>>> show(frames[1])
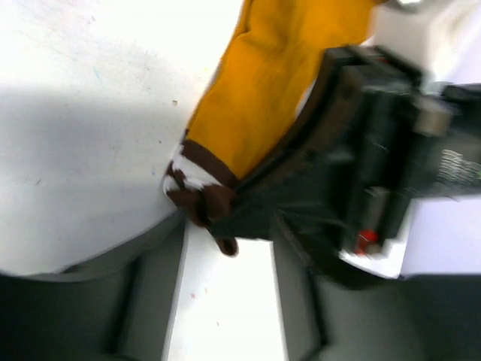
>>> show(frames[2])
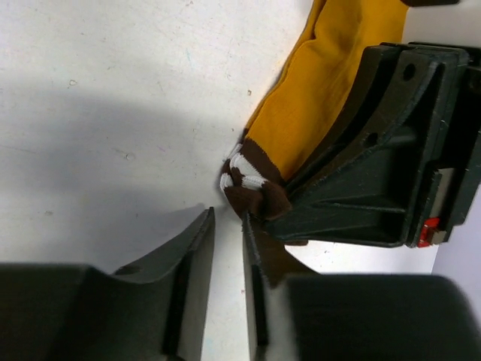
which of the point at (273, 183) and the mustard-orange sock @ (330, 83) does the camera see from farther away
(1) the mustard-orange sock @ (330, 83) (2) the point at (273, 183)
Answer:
1
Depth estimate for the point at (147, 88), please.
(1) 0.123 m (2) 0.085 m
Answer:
1
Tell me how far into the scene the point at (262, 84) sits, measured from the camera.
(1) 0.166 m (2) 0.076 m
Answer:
1
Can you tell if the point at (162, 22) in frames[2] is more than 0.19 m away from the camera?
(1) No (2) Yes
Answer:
1
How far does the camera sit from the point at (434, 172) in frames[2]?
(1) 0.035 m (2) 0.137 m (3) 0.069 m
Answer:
2
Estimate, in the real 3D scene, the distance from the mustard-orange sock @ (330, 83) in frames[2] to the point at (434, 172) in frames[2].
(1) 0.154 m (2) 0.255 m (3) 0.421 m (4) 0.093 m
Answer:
4
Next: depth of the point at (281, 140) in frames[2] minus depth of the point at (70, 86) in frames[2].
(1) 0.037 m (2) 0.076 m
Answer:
2
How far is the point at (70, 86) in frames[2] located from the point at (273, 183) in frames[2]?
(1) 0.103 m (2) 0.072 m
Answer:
1
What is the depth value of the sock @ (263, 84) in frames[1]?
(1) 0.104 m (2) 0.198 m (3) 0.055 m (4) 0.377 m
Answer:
2
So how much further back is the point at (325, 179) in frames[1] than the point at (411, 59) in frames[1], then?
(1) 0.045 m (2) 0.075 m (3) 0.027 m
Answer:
3
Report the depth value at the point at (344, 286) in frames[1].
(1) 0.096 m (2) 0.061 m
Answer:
2
